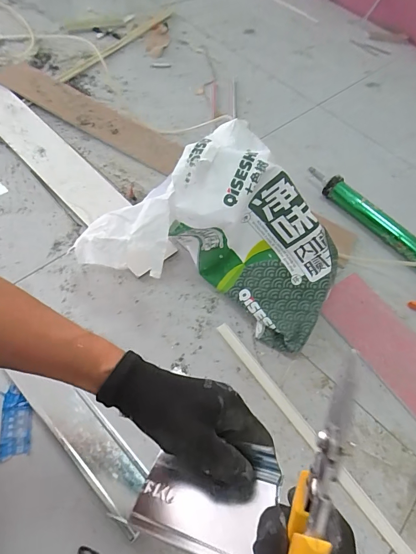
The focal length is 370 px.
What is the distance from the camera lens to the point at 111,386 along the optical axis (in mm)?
283

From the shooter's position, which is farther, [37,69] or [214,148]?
[37,69]

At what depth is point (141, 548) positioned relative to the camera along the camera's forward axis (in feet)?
1.771

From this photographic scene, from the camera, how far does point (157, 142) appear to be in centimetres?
97.8

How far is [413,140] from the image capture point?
103.5cm

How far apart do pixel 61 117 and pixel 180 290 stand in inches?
23.31

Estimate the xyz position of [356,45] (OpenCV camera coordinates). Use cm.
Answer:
(46.2, -72.1, 113.8)

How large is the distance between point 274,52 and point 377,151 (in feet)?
1.444

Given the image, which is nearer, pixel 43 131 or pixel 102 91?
pixel 43 131

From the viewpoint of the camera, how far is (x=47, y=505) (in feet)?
1.788

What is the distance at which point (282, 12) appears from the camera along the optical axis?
1.120 m

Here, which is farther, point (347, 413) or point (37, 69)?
point (37, 69)

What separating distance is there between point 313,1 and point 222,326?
3.526 feet

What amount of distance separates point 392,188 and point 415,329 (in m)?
0.390

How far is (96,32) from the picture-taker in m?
1.093

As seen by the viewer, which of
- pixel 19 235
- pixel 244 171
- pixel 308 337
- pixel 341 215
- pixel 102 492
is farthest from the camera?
pixel 341 215

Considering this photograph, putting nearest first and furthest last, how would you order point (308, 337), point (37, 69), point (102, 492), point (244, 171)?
1. point (102, 492)
2. point (244, 171)
3. point (308, 337)
4. point (37, 69)

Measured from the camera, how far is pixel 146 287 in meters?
0.766

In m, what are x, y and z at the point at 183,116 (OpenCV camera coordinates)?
(-0.069, -0.457, 1.040)

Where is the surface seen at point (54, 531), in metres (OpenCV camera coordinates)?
(-0.224, 0.371, 0.532)

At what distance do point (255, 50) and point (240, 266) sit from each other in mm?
776

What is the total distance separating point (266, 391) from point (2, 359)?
490 mm

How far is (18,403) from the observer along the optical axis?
60.8 centimetres
